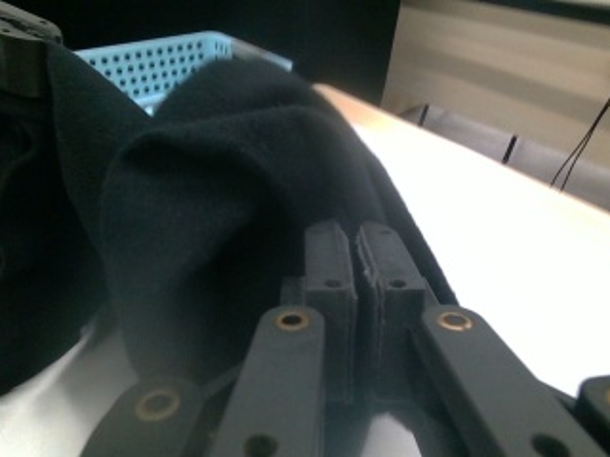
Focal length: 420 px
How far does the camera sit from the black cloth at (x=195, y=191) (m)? 0.120m.
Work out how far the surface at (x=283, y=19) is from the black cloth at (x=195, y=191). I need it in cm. 107.5cm.
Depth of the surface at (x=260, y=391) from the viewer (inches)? 2.1in.
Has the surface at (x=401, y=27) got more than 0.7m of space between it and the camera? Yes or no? Yes.
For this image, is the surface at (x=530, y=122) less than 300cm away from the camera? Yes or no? Yes.
